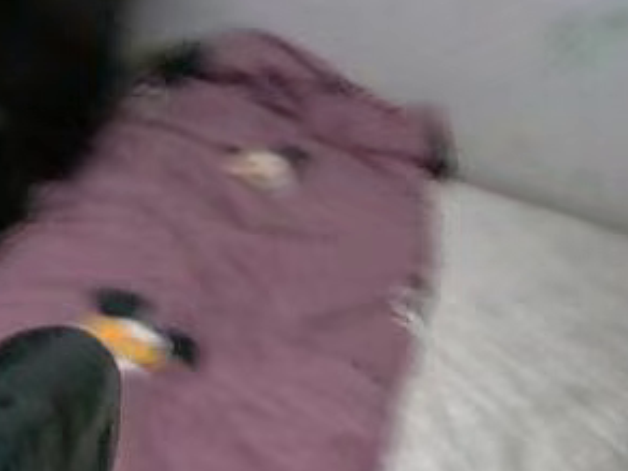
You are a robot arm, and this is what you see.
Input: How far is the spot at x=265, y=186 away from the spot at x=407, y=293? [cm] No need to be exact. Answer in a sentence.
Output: The segment joining the spot at x=265, y=186 and the spot at x=407, y=293 has a length of 26cm.
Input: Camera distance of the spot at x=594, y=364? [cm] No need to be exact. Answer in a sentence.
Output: Looking through the camera, the spot at x=594, y=364 is about 101cm away.
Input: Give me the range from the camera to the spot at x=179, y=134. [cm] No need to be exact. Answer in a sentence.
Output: The z-distance from the camera to the spot at x=179, y=134 is 121cm.
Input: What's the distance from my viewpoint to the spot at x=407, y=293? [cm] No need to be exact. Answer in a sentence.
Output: The camera depth at the spot at x=407, y=293 is 99cm.
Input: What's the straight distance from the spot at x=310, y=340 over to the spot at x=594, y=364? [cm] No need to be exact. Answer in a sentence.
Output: In the real scene, the spot at x=310, y=340 and the spot at x=594, y=364 are separated by 38cm, point to point.
